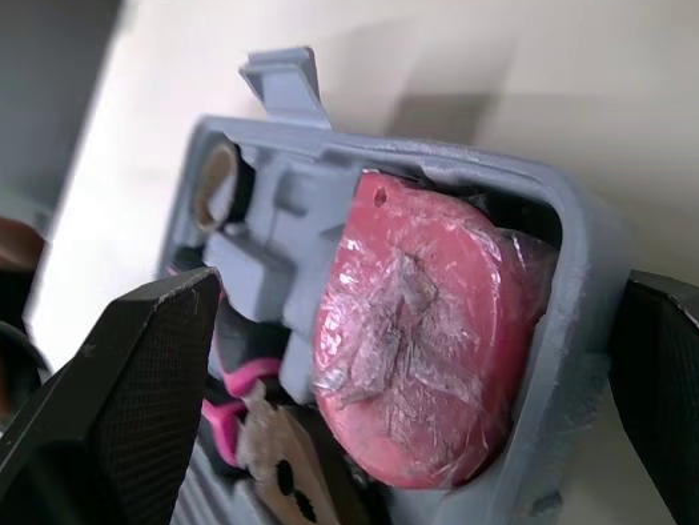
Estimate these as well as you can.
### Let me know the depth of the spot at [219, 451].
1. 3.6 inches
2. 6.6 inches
2

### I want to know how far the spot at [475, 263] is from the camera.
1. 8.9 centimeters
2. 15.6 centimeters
1

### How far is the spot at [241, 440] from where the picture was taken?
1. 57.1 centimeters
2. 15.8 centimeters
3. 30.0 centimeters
2

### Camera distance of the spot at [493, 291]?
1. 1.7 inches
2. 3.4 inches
2

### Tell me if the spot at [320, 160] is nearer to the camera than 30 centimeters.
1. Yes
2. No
1

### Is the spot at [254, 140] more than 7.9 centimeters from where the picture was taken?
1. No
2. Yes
2

